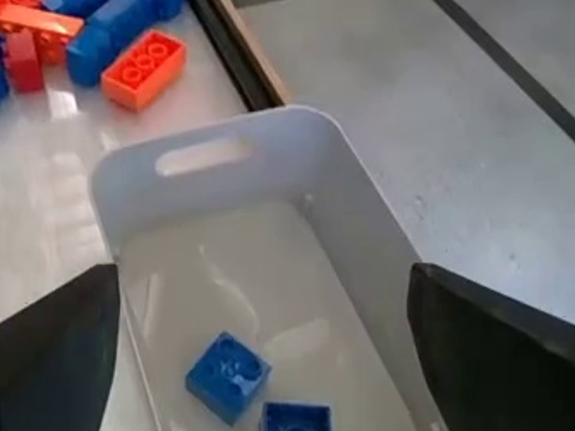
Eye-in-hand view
**Question:** Camera-relative depth: does the white tray near x=352, y=236 move closer or farther to get to the black frame rail near x=236, y=45?
**Answer:** farther

**Question:** Which side of the image would the white tray near x=352, y=236 move toward on its way to the black frame rail near x=236, y=45, the left or the right?
**Answer:** left

**Question:** The white tray near x=352, y=236 is the goal: which vertical direction on screen gets the black frame rail near x=236, y=45 there?
**Answer:** down

